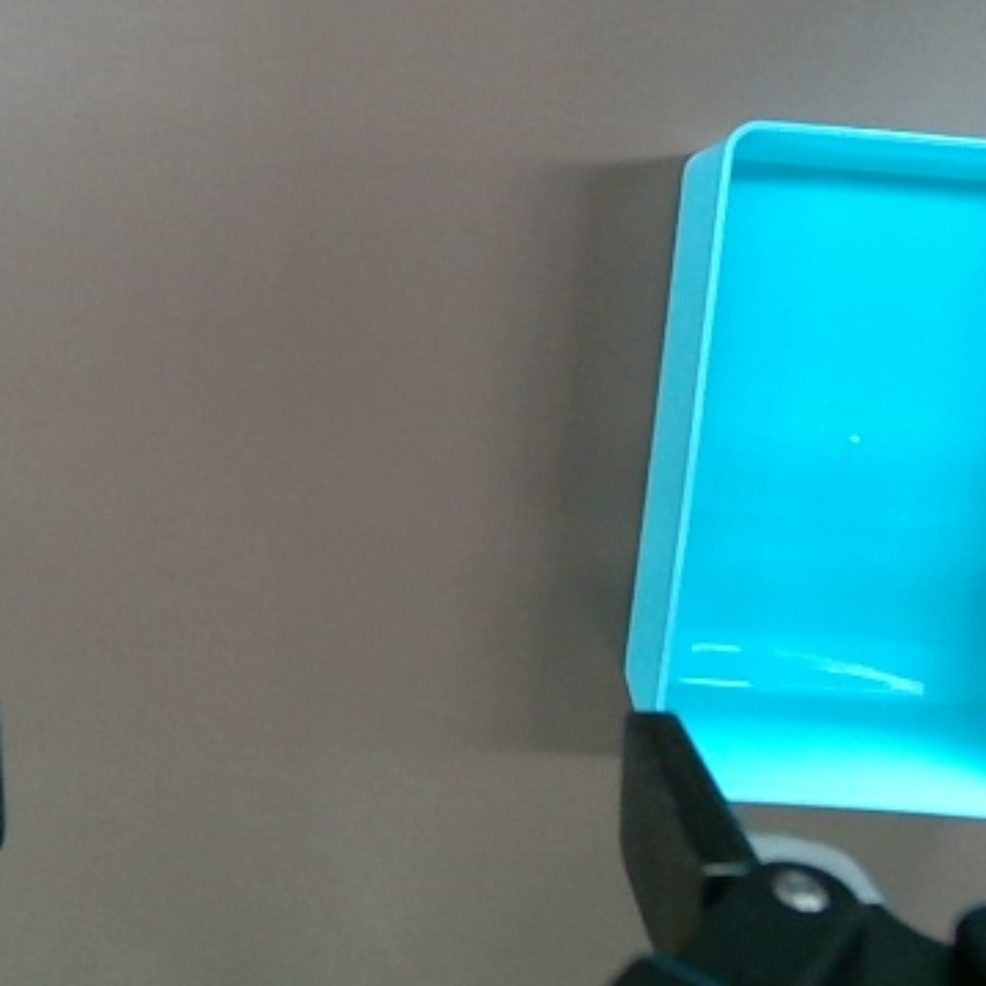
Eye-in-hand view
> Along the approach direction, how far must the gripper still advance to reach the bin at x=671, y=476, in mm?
363
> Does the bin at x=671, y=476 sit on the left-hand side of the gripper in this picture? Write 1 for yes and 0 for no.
0
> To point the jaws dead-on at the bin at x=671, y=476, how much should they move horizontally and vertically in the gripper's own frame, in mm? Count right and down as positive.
154, 50
